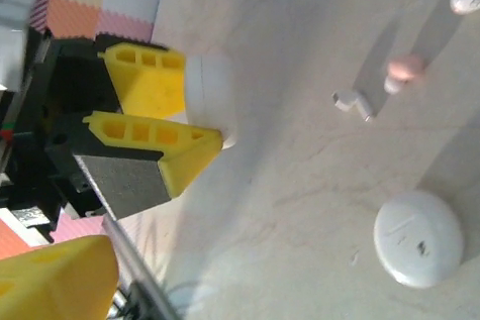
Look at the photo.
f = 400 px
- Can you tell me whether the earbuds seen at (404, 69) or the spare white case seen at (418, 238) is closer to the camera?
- The spare white case.
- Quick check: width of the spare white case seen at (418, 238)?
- 4.8 cm.
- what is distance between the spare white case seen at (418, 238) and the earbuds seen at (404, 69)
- 9.6 cm.
